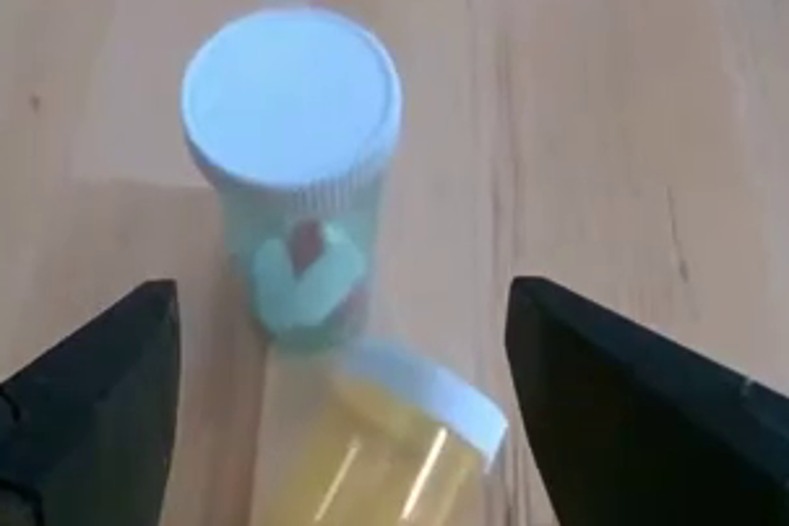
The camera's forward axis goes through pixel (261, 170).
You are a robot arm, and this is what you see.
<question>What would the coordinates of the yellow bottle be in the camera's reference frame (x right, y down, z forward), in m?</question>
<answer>(0.019, 0.038, 0.121)</answer>
